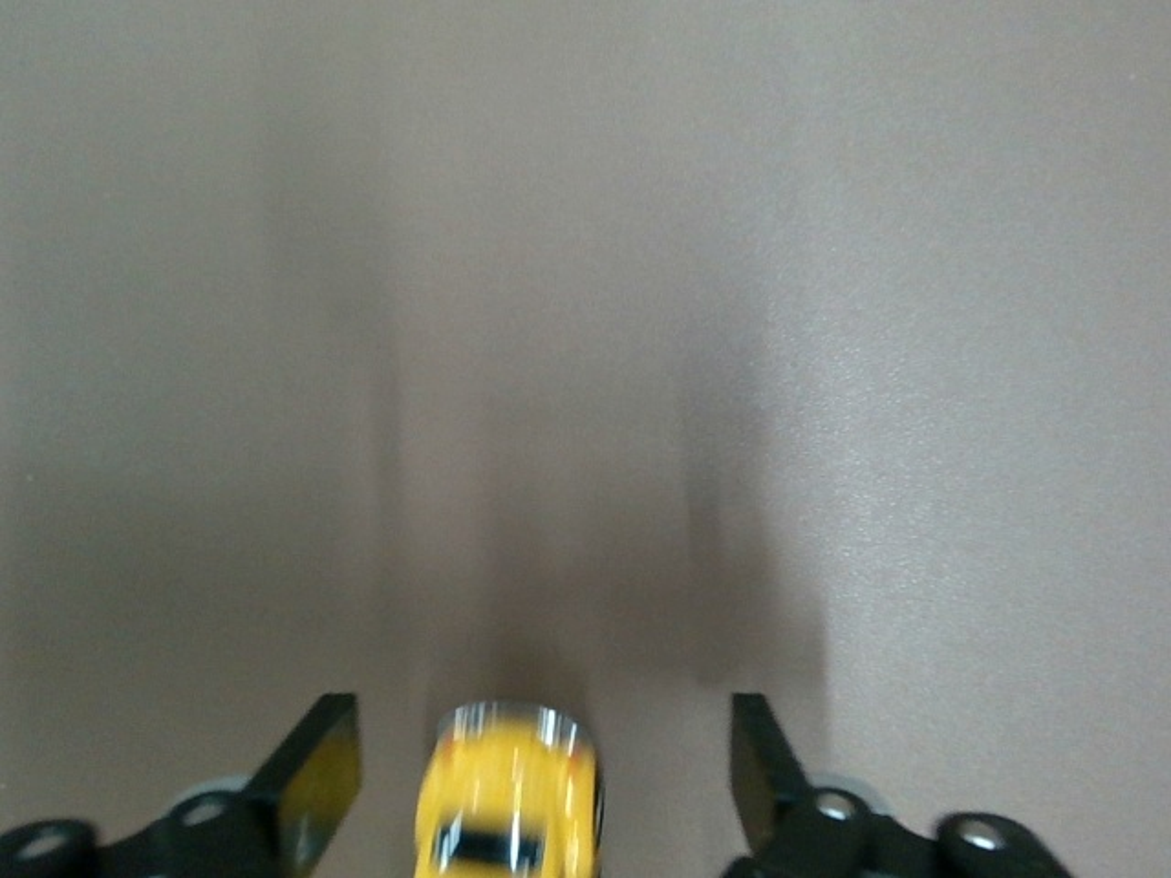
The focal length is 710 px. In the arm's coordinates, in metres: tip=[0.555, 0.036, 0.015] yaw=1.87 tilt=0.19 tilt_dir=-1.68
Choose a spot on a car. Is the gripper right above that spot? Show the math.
Car: at (509, 802)
Spot straight below the gripper: (570, 676)
Offset right in the picture ≈ -0.009 m
Offset up in the picture ≈ -0.020 m
Picture right, in the arm's axes = (cos(yaw), sin(yaw)) = (cos(1.87), sin(1.87)) = (-0.295, 0.956)
Picture up, in the arm's axes = (-sin(yaw), cos(yaw)) = (-0.956, -0.295)
Move = offset right × picture right + offset up × picture up = -0.009 × (-0.295, 0.956) + (-0.020) × (-0.956, -0.295) = (0.022, -0.003) m
New position = tip + move = (0.555, 0.036) + (0.022, -0.003) = (0.577, 0.033) m
Length of the move = √(0.022² + (-0.003)²) = 0.022 m
Lined up (within 0.02 m)? 0.022 ≥ 0.02, so no
